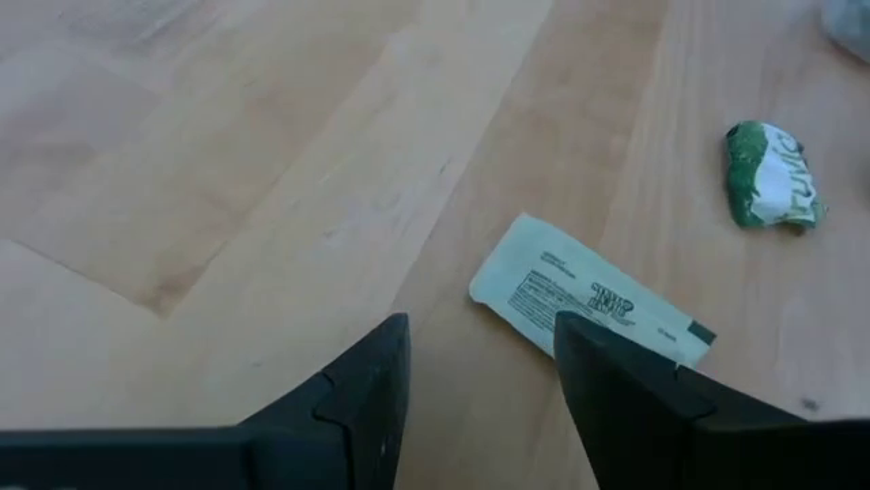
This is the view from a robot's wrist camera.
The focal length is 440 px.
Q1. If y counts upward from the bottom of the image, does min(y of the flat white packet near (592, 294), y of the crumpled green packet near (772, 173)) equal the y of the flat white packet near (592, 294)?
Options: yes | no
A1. yes

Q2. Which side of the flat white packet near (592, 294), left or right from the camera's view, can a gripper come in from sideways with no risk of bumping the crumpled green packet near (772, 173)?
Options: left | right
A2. left

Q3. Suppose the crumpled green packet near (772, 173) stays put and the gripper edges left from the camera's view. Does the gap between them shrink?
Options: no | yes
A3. no

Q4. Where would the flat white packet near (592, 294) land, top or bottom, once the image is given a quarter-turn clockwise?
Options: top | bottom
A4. bottom

